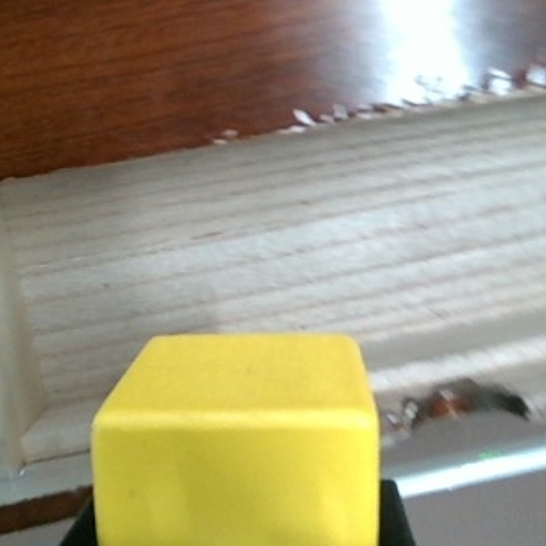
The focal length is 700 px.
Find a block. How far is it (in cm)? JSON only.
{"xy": [237, 496], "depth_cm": 11.9}
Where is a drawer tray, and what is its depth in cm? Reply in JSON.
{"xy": [403, 262], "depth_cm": 28.6}
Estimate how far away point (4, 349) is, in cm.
24.6
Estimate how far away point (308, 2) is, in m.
0.190
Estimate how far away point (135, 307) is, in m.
0.279
